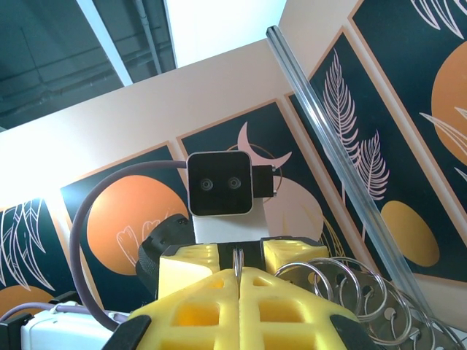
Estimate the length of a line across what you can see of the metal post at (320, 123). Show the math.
True span ≈ 88.1 cm
Opposite edges: (269, 27), (413, 297)
Span in the image = √((413 − 269)² + (297 − 27)²) = 306 px
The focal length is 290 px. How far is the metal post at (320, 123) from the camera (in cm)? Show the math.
Depth = focal length × true span / span in the image = 290 × 88.1 / 306 = 83.5 cm
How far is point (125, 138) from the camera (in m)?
0.797
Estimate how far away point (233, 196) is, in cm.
19.2
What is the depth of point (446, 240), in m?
0.614
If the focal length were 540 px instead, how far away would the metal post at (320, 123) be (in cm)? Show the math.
Depth = focal length × true span / span in the image = 540 × 88.1 / 306 = 155.5 cm
